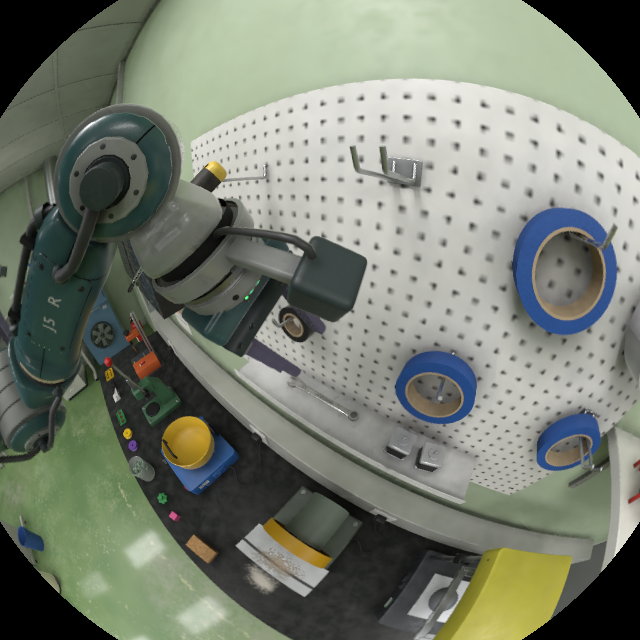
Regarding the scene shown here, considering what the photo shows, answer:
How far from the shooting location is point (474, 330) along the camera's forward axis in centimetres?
22.3

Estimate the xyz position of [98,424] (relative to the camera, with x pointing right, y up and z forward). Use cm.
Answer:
(-250.2, -118.0, 149.9)

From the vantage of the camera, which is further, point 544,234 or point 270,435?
point 270,435

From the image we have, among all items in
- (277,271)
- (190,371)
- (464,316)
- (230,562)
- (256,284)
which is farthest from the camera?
(190,371)

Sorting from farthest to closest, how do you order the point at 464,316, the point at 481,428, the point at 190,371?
the point at 190,371 → the point at 481,428 → the point at 464,316

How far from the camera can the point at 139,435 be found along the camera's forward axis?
2.564ft

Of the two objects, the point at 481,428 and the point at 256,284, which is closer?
the point at 256,284

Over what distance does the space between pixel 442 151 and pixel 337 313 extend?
0.666 feet

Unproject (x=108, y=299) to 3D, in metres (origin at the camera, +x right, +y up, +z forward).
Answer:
(-2.968, 0.288, 2.214)

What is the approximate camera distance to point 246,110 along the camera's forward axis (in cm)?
25.6

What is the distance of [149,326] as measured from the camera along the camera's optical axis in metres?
2.94

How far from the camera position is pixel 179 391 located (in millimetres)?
1033

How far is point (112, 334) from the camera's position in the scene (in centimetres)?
219.3

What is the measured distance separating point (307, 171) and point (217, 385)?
0.91 m

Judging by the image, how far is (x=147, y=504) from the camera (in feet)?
3.40

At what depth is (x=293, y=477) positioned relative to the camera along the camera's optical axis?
73.0 centimetres

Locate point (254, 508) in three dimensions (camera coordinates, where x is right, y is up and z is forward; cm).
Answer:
(-24.2, -69.5, 61.4)

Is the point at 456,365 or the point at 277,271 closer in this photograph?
the point at 277,271

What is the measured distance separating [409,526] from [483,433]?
20.82 inches

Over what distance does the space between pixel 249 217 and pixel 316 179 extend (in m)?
0.19

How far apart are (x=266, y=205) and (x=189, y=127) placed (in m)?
0.37

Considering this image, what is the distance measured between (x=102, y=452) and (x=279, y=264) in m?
2.85

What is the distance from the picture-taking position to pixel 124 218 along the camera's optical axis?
0.191ft
